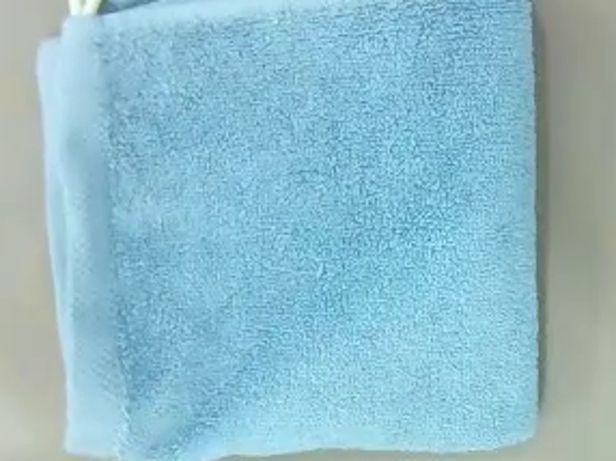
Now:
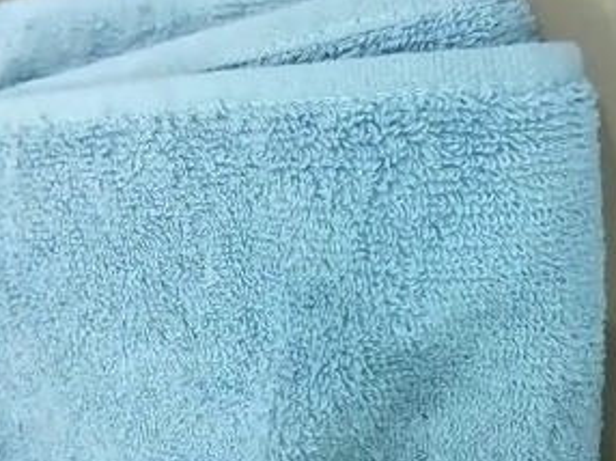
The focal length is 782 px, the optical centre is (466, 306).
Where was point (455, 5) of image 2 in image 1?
out of view
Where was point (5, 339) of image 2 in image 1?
[155, 163]
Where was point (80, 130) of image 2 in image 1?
[225, 22]
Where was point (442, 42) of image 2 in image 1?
out of view
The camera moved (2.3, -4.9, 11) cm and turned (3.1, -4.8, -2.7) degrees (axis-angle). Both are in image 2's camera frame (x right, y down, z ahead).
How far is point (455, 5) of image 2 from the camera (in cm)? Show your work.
In image 1: out of view, so can't triangulate
Depth ≈ 12.4 cm
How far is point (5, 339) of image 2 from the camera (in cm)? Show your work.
In image 1: (155, 163)
Lens distortion: too large to triangulate
Depth ≈ 15.6 cm
